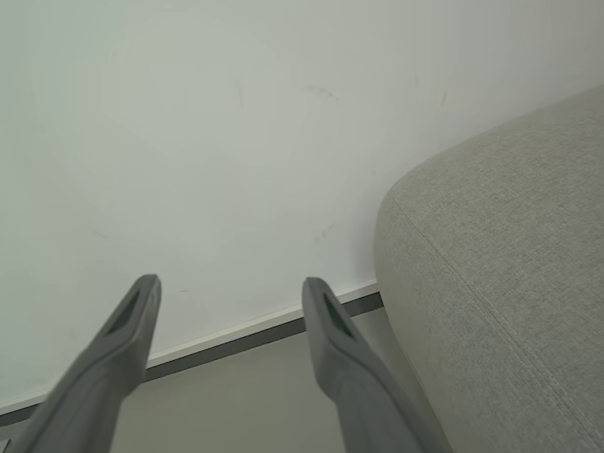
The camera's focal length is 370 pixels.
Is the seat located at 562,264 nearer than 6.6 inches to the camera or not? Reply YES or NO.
NO.

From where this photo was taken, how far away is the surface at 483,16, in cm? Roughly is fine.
53 centimetres.

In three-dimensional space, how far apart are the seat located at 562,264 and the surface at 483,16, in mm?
409 millimetres.

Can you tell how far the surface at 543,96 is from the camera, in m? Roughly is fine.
0.60 metres.

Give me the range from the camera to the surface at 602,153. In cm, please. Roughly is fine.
32 centimetres.

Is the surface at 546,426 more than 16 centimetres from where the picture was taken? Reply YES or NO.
YES.

